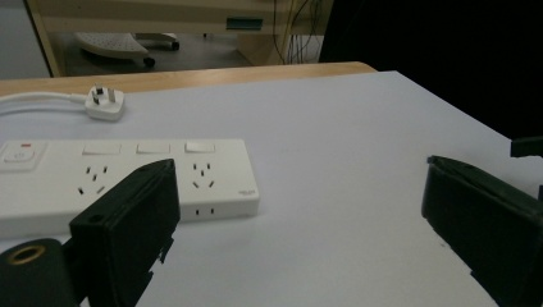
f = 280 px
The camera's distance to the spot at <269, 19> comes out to 1551 mm.
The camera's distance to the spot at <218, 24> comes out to 1441 mm.
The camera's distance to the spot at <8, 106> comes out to 310 mm.
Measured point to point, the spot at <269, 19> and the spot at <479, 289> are 1580 mm apart.
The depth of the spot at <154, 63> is 1751 mm.
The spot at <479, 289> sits 250 mm from the camera.
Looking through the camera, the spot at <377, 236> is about 275 mm away.
